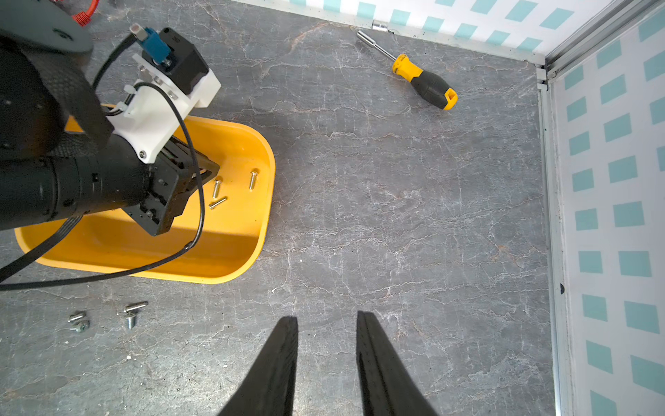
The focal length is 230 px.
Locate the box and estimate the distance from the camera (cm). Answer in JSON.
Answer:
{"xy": [231, 259], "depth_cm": 30.1}

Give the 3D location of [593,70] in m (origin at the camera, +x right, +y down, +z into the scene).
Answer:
(0.450, -0.205, 0.392)

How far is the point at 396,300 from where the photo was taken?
1.030ft

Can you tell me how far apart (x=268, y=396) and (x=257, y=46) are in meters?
0.423

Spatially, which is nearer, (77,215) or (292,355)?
(292,355)

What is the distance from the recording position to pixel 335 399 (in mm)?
282

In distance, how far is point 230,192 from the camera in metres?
0.317

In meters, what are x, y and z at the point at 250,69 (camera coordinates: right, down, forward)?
(-0.120, -0.190, 0.359)

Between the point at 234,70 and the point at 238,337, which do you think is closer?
the point at 238,337

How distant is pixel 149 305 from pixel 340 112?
35.0cm

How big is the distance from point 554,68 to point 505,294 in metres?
0.408

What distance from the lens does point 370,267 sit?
0.319 meters

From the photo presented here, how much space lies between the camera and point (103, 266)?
0.757ft

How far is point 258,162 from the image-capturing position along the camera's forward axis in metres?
0.327

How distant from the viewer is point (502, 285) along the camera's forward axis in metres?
0.331

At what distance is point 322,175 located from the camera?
1.107 feet

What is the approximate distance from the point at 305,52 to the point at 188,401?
1.538 ft

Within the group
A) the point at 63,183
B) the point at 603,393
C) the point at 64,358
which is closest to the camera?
the point at 63,183

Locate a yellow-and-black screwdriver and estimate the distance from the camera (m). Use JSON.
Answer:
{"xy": [428, 82], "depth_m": 0.352}
